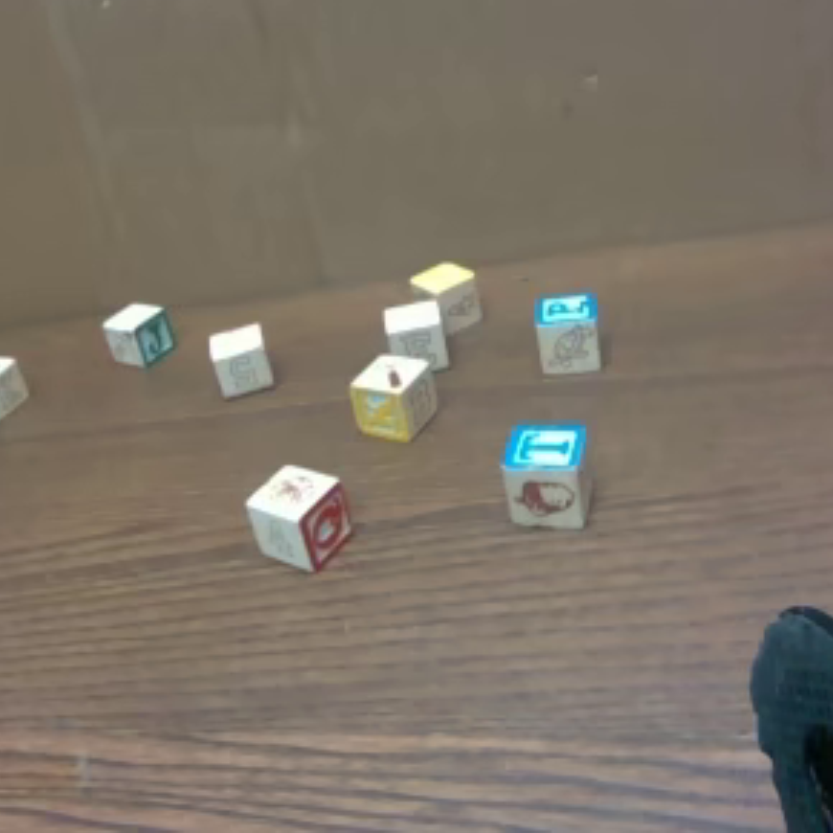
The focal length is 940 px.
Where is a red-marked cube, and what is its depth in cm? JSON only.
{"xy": [300, 515], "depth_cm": 37.8}
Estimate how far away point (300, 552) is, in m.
0.385
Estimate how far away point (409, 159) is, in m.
0.608
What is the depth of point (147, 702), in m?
0.346
